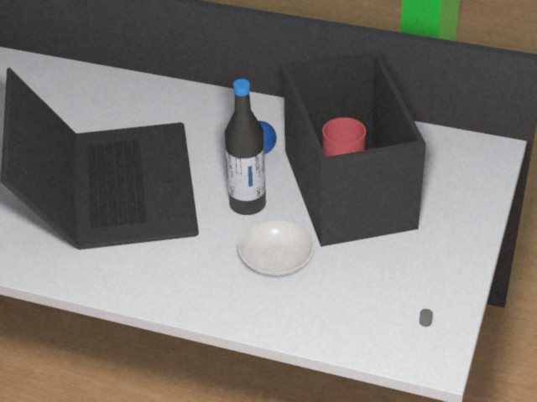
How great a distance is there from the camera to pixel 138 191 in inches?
91.40

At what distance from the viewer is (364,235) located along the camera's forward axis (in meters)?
2.212

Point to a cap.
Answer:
(425,317)

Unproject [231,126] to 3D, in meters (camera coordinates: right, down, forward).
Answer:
(-0.071, -0.142, 2.153)

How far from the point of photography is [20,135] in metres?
2.221

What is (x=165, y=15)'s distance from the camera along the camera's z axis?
2623 millimetres

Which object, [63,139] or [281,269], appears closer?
[281,269]

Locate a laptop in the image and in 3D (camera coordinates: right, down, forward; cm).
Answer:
(96, 175), at (-35.9, -5.4, 236.2)

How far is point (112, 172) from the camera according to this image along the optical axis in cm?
236.7

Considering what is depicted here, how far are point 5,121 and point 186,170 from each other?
1.280 ft

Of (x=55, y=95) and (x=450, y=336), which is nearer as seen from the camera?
(x=450, y=336)

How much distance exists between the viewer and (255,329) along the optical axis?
2.053 m

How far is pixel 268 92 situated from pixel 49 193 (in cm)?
68.3

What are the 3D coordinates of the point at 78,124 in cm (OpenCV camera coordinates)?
(-42.2, -17.1, 251.0)

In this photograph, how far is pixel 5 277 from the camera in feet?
7.107

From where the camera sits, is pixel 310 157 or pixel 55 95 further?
pixel 55 95

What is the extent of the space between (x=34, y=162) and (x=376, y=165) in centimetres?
67.1

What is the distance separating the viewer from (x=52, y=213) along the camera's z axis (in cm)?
217.8

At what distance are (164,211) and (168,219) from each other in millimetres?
27
